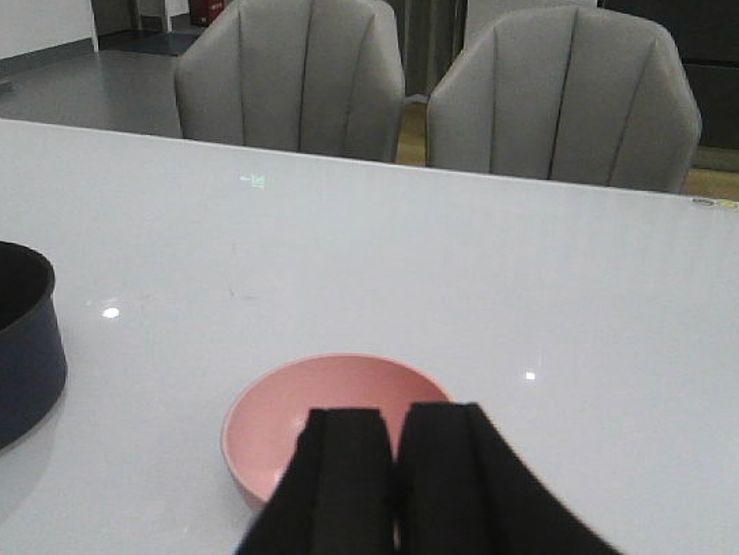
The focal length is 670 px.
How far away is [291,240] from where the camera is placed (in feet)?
2.335

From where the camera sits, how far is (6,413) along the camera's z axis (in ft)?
1.401

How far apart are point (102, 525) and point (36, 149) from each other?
708mm

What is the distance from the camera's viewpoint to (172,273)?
2.113 ft

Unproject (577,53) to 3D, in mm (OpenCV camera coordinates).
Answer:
(374, -402, 1207)

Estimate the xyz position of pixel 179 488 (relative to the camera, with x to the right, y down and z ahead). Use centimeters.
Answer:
(-11.5, 12.8, 41.2)

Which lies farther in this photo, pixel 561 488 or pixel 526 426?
pixel 526 426

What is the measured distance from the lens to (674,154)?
1.101 metres

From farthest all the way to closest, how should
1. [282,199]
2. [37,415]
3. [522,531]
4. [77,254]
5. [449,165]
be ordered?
[449,165] > [282,199] > [77,254] > [37,415] > [522,531]

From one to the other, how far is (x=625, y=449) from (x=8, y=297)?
1.549ft

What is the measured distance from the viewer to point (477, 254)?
2.272ft

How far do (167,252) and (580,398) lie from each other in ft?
1.378

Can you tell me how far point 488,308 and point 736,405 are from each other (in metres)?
0.205

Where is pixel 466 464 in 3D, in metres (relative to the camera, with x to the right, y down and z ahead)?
(0.014, 0.027, 0.099)

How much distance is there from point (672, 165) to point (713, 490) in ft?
2.646

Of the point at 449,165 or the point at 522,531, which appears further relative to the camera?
the point at 449,165

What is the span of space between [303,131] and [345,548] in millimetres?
1369

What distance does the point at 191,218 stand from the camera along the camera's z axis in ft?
2.475

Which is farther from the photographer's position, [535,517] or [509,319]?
[509,319]

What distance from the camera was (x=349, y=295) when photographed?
616 mm

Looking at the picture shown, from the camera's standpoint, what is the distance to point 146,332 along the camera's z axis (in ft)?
1.828

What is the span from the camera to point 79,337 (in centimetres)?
54.7

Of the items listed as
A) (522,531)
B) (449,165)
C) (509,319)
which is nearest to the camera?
(522,531)
